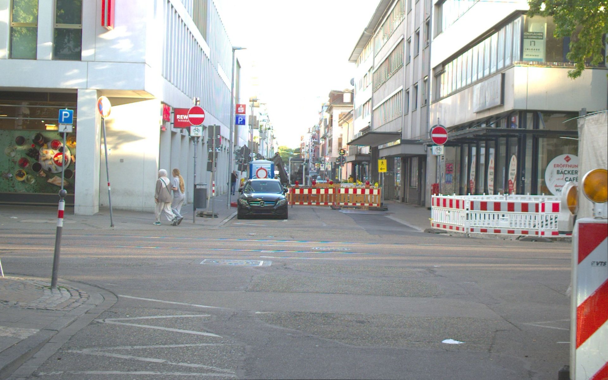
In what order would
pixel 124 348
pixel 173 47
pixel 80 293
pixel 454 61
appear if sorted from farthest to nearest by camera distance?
pixel 454 61
pixel 173 47
pixel 80 293
pixel 124 348

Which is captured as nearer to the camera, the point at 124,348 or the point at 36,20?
the point at 124,348

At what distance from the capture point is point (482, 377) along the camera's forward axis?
28.1 ft

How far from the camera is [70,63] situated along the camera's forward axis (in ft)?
108

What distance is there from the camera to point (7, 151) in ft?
120

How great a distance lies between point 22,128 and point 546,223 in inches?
765

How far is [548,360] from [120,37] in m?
25.3

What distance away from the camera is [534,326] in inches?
469

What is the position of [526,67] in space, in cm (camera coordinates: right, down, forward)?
(682, -373, 3334)

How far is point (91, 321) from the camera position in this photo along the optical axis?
10947 mm

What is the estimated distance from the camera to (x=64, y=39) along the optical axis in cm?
3322

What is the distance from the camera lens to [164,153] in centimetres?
3642

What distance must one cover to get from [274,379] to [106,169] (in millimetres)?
25838

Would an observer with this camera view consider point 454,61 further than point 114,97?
Yes

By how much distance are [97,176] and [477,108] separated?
15663 millimetres

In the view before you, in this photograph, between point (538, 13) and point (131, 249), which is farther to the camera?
point (538, 13)

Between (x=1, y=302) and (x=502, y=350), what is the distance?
18.0ft

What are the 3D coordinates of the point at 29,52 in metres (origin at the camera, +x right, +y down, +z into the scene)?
(-8.45, -4.22, 33.42)

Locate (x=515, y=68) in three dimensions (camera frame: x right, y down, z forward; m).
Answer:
(6.72, -3.84, 34.58)

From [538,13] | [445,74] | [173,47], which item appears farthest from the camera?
[445,74]

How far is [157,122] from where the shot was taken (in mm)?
36408

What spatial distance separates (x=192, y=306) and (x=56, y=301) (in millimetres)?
1540

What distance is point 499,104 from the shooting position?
120ft
